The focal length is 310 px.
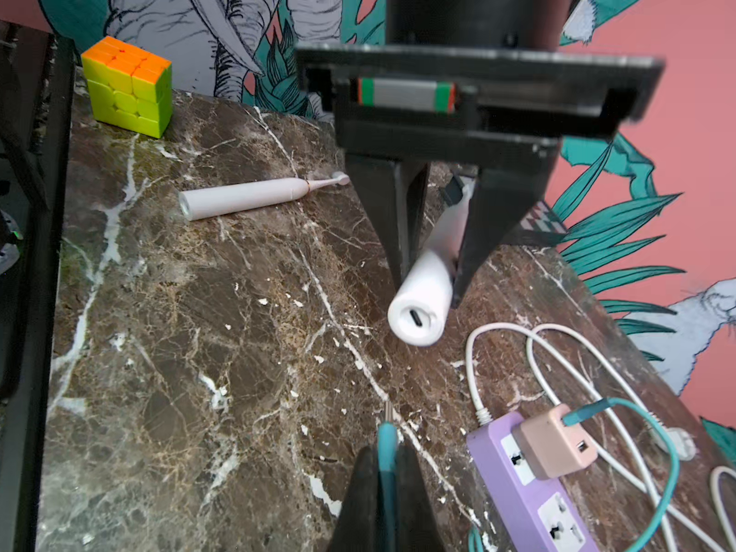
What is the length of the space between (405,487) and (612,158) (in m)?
0.689

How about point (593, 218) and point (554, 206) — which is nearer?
point (593, 218)

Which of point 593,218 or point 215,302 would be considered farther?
point 593,218

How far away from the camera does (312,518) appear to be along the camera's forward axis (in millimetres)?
197

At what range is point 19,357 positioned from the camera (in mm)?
191

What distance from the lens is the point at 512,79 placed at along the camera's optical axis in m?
0.082

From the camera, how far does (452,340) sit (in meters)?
0.341

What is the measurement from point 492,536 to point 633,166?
593mm

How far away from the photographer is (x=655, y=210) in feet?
1.641

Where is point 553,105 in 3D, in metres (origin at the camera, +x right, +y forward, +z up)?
(0.051, 0.084, 0.044)

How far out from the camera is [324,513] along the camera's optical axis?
0.658 ft

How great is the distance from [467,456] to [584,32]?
2.367 feet

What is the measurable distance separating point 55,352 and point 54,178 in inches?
6.18

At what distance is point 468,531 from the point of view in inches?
8.94

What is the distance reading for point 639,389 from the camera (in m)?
0.431

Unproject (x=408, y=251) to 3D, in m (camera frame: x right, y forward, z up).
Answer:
(0.019, 0.144, 0.010)

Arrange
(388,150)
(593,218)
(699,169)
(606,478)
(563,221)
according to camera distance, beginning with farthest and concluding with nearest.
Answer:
(563,221) → (593,218) → (699,169) → (606,478) → (388,150)

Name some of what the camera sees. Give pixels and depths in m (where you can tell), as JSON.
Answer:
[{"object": "pink adapter", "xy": [559, 442], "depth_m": 0.220}, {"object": "teal cable", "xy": [676, 469]}]
